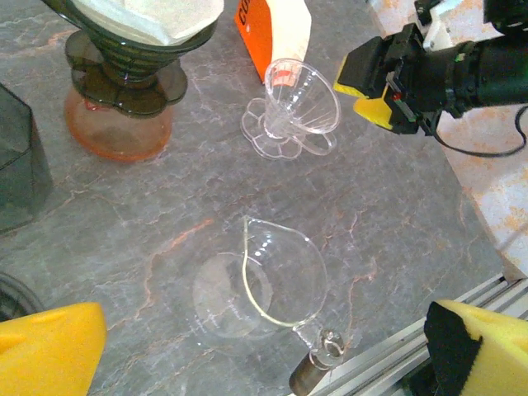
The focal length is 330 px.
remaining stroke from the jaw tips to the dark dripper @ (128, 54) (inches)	6.3
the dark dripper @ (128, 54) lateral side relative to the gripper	left
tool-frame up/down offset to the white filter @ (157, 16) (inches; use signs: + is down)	-3.4
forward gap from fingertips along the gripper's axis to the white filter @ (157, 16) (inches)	5.9
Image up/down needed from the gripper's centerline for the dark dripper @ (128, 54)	up
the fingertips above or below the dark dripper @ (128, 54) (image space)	below
